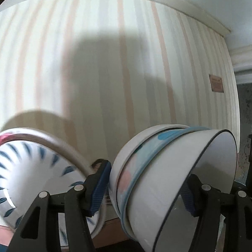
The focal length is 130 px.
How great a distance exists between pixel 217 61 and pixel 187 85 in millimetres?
188

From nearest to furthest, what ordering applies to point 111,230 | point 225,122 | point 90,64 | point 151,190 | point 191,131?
point 151,190
point 191,131
point 90,64
point 111,230
point 225,122

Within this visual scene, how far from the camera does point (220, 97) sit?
0.978ft

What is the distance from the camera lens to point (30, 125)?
6.19 inches

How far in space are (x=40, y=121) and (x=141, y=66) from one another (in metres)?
0.188

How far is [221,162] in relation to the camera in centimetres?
9.7

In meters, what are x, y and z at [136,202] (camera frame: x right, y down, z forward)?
(0.005, 0.045, 0.066)

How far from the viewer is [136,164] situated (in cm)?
8.1

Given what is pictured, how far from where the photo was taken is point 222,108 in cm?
30.4

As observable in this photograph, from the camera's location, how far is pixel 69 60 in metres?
0.171

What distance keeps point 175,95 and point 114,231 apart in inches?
12.49

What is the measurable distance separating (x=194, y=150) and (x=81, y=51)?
207 millimetres

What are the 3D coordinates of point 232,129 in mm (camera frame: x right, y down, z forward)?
(369, 13, 336)

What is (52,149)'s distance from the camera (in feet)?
0.444

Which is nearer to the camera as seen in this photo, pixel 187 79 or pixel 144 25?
pixel 144 25

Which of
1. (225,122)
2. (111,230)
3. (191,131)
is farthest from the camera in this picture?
(225,122)

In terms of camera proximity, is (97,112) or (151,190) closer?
(151,190)

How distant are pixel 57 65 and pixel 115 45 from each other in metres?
0.104

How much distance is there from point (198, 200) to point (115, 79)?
0.192m

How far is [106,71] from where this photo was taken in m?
0.192

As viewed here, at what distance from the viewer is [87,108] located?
187 millimetres

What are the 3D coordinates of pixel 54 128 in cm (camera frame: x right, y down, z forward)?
(-10.6, 0.3, 17.2)

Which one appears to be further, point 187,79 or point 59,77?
point 187,79
